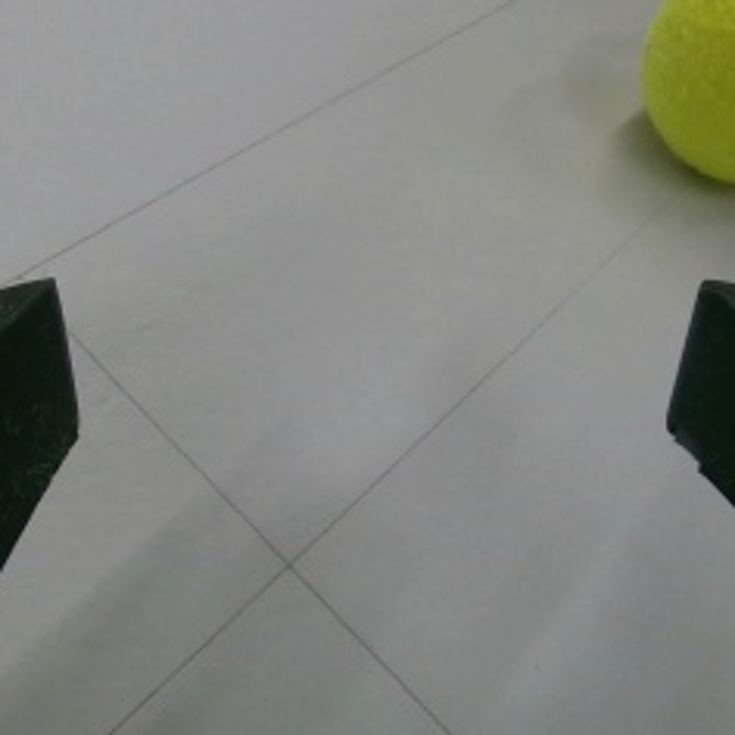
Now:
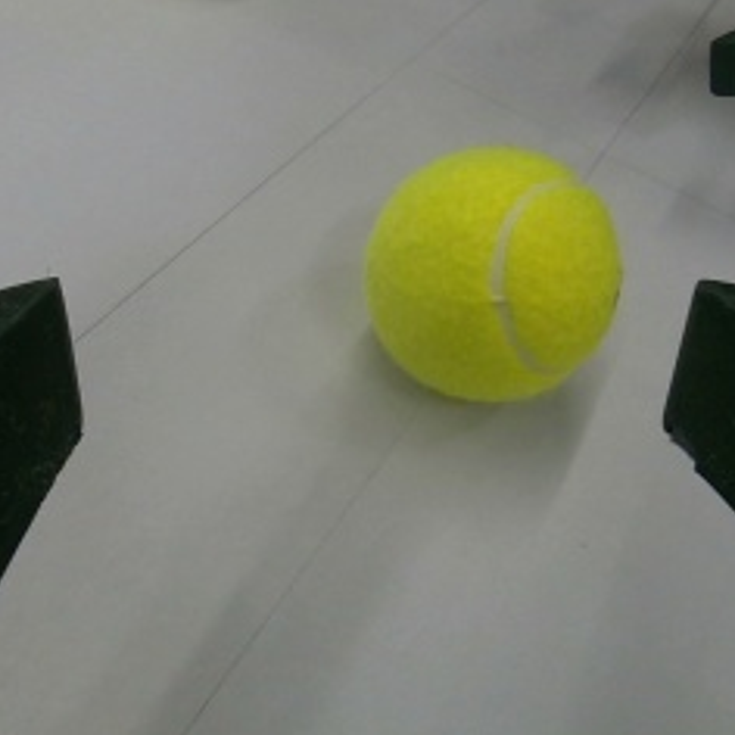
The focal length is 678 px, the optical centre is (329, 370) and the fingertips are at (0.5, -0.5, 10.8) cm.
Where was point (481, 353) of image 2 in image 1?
out of view
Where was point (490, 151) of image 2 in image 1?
out of view
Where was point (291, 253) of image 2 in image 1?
[546, 55]
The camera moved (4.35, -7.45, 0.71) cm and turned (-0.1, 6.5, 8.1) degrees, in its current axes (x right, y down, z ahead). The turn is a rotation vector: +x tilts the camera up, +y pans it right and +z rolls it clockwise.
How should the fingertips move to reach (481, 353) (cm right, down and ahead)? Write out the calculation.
In image 1: out of view, so can't triangulate
Estimated depth ≈ 16.0 cm
Right of the camera = (x − centre x) × depth ÷ focal length = (481 − 329) × 16.0 ÷ 678 = 3.6 cm
Down from the camera = (y − centre y) × depth ÷ focal length = (353 − 370) × 16.0 ÷ 678 = -0.4 cm
From the fingertips = (right, down, depth) − fingertips = (3.6, -0.4, 16.0) − (0.5, -0.5, 10.8) = (3.1, 0.1, 5.2) cm
Between the fingers? no
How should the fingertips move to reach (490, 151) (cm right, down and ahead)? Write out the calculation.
In image 1: out of view, so can't triangulate
Estimated depth ≈ 16.8 cm
Right of the camera = (x − centre x) × depth ÷ focal length = (490 − 329) × 16.8 ÷ 678 = 4.0 cm
Down from the camera = (y − centre y) × depth ÷ focal length = (151 − 370) × 16.8 ÷ 678 = -5.4 cm
From the fingertips = (right, down, depth) − fingertips = (4.0, -5.4, 16.8) − (0.5, -0.5, 10.8) = (3.5, -4.9, 6.0) cm
Between the fingers? no
